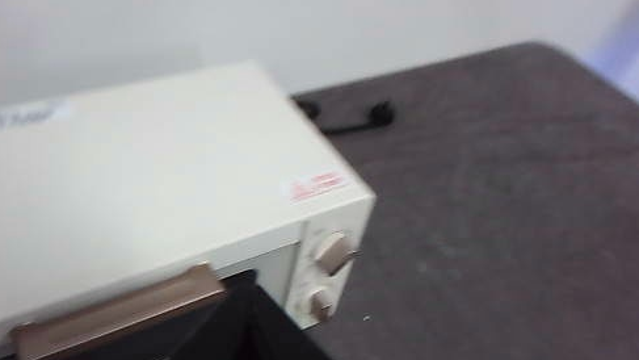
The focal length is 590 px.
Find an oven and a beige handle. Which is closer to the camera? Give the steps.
Oven: at (106, 213), depth ≈ 42.4 cm
Beige handle: at (121, 315), depth ≈ 38.5 cm
Compare the depths: 38.5 < 42.4
Answer: beige handle
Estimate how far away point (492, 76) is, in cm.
100.1
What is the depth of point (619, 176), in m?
0.842
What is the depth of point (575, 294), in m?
0.683
